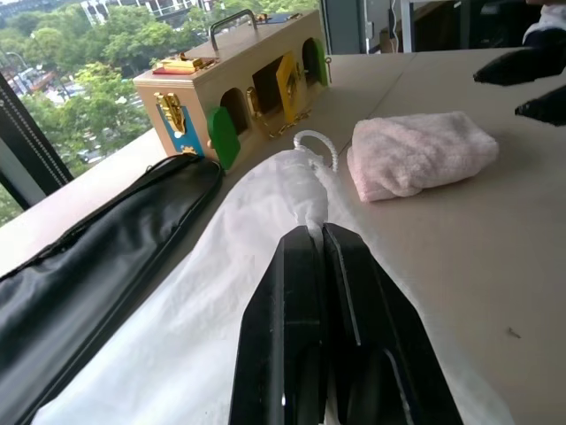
(1) What's the z-distance of the spot at <142, 264> from the camera? Report lengths in centimetres. No need to be exact. Don't use digits.
Solution: Thirty-two centimetres.
(2) Along the viewing direction, how far away is the spot at <49, 352>? Report lengths in centimetres. No need to be exact. Don't use digits.
Solution: Twenty-six centimetres.
(3) The spot at <142, 264> from the spot at <432, 187>, distance? Report lengths in centimetres. No need to be exact. Don't use digits.
Solution: Twenty-nine centimetres.
